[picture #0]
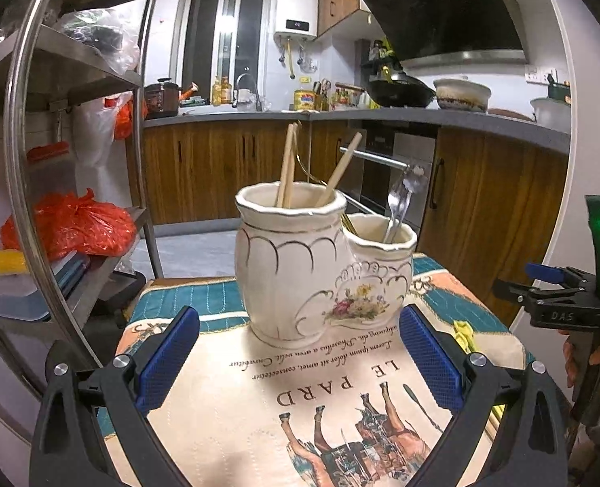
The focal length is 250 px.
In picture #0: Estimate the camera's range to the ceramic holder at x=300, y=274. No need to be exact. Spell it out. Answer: seventeen centimetres
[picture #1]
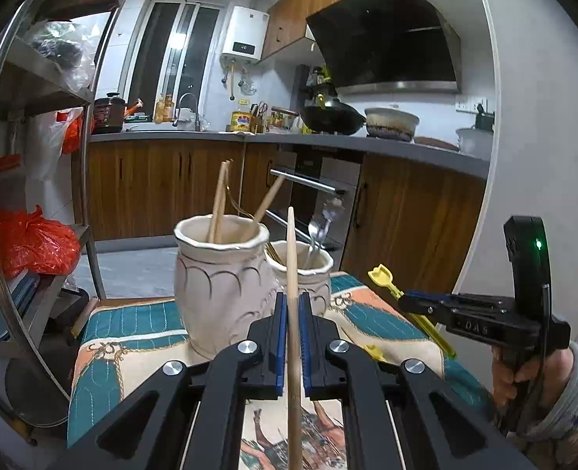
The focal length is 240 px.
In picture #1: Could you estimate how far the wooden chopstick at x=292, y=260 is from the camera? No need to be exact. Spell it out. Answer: fifteen centimetres
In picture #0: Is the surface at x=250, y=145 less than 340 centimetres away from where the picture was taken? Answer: yes
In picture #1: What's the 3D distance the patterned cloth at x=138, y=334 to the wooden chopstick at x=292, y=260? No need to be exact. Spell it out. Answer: twenty-one centimetres
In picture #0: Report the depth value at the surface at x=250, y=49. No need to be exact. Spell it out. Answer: one hundred sixty-eight centimetres
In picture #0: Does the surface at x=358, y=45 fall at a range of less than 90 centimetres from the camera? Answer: no
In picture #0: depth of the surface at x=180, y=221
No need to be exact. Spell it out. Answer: one hundred fifty-one centimetres
